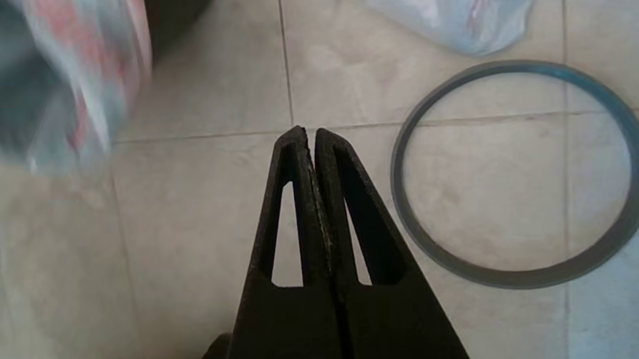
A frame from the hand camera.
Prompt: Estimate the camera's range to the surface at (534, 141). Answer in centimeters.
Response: About 51.2cm

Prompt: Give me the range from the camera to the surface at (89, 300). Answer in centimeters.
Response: About 76.3cm

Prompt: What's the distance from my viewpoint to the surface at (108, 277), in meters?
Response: About 0.739m

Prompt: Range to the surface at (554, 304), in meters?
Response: About 0.548m

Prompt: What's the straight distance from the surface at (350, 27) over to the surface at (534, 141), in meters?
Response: About 0.235m

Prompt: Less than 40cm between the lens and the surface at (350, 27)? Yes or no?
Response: No

